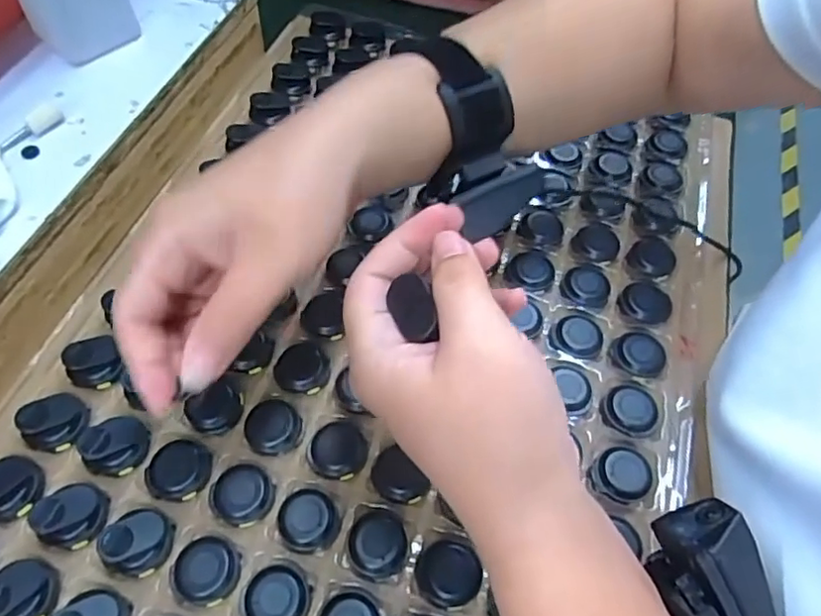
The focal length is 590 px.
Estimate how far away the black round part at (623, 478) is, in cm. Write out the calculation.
Edge pixels: (594, 476), (653, 476)
True span ≈ 3.1 cm
Span in the image = 653 - 594 = 59 px
Depth = focal length · true span / span in the image = 590 · 3.1 / 59 = 31.0 cm
